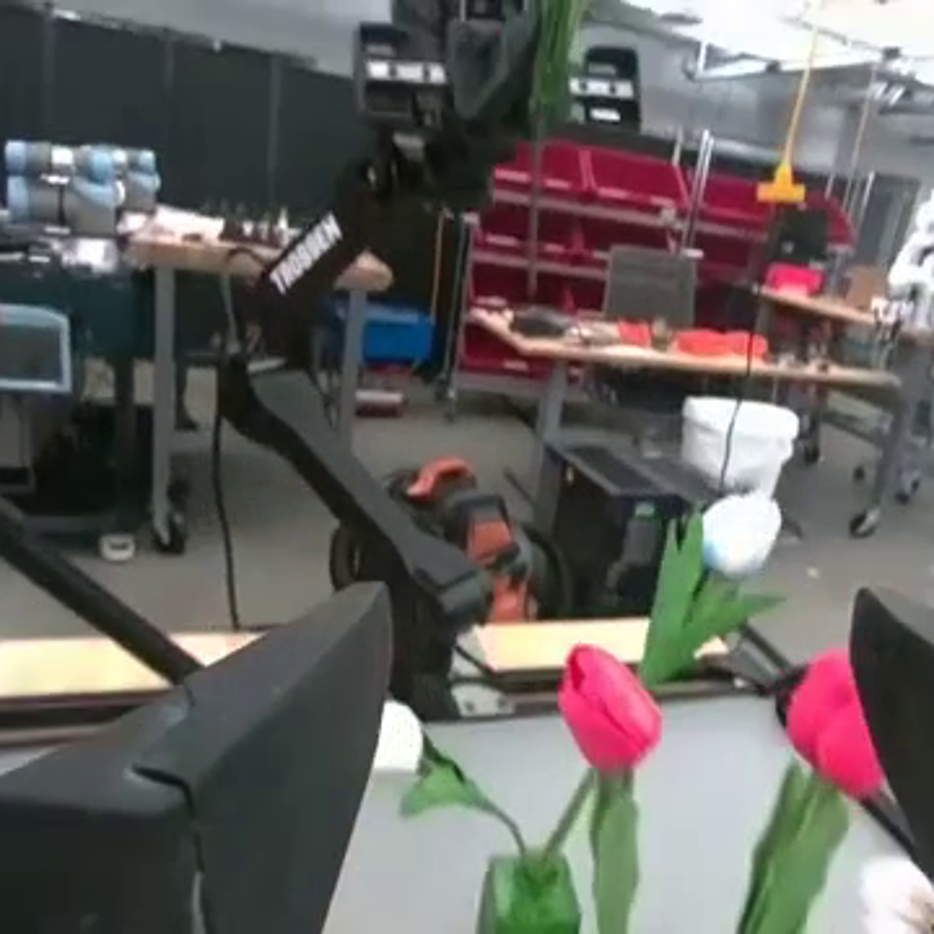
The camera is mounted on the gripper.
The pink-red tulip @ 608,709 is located 202 mm from the end effector's fingertips.
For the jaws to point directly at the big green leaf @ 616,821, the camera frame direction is down.
